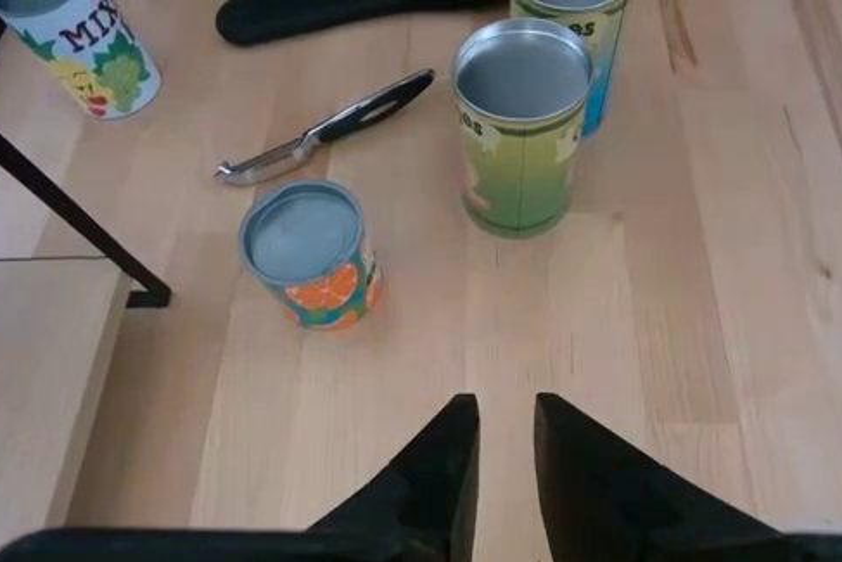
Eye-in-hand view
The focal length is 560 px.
Reading this photo right to left, which comes first, the silvery-topped can at pixel x=75, y=33 or the yellow-green label at pixel x=517, y=182?
=> the yellow-green label
To guide a person at the camera from the silvery-topped can at pixel x=75, y=33 to the yellow-green label at pixel x=517, y=182, do I say go left or right?
=> right
In a y-up frame laid over the photo, is the y component of the offset vector from the silvery-topped can at pixel x=75, y=33 toward the yellow-green label at pixel x=517, y=182 positive or negative?
=> negative
